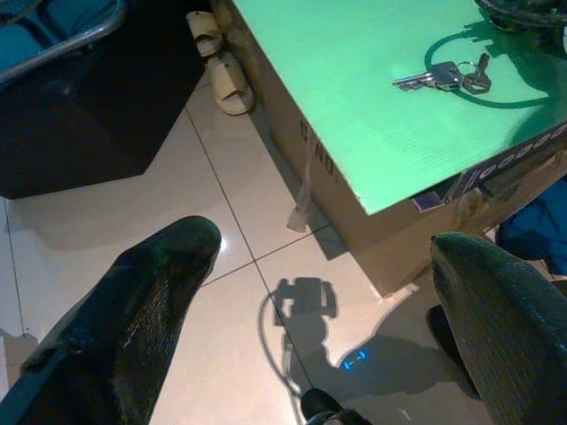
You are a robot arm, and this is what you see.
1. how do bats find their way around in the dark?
many bats use echolocation, making high-pitched calls and listening for the echoes.
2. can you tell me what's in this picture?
it's a view down past two dark gripper fingers at a pale tiled floor, with a cardboard box topped by a green surface holding some keys, and a pair of slippers nearby.
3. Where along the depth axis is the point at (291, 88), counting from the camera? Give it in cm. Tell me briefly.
Approximately 29.7 centimetres.
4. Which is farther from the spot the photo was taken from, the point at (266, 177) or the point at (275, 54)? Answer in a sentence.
I'd go with the point at (266, 177).
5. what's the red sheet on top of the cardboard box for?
the sheet on top of the box is actually green, and i can't tell what it's for.
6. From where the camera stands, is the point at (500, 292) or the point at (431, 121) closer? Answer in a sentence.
The point at (500, 292) sits closer.
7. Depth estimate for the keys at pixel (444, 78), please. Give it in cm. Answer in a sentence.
Its depth is about 28.4 centimetres.
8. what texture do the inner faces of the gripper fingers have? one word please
ridged
